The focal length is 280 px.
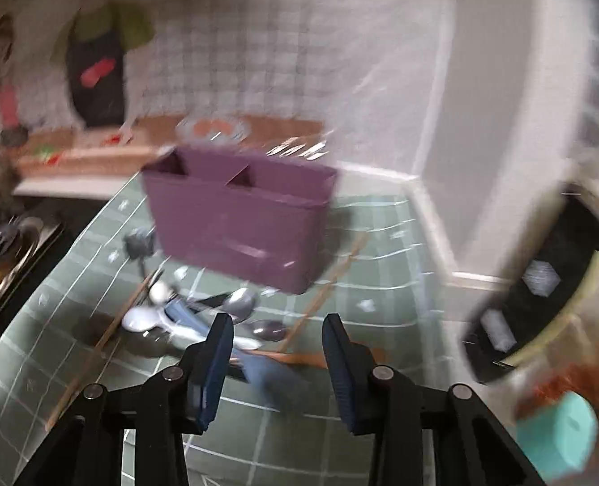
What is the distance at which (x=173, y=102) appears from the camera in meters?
0.349

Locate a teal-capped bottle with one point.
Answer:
(558, 435)

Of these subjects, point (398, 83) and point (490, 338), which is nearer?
point (490, 338)

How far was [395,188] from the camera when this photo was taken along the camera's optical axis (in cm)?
38.9

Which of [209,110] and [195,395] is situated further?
[209,110]

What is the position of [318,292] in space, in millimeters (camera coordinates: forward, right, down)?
(277, 20, 50)

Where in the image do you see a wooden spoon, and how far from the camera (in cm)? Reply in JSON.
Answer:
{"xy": [307, 357], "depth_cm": 21.8}

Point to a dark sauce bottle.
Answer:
[549, 287]

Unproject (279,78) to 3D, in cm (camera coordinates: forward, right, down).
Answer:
(32.0, -2.3, -22.0)

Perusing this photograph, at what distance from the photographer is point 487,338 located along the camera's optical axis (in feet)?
0.651

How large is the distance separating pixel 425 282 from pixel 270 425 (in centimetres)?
20.1

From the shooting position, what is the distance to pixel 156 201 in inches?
9.57

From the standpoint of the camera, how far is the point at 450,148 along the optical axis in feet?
0.911

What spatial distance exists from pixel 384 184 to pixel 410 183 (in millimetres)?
39

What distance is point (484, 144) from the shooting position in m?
0.201

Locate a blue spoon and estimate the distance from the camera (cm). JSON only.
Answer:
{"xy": [190, 323], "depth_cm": 22.7}

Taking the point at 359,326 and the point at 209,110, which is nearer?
the point at 359,326

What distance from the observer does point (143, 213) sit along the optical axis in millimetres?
347

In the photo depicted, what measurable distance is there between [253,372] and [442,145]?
32.9 cm

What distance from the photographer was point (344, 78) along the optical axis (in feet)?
1.016

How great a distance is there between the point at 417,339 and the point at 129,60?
0.535 m
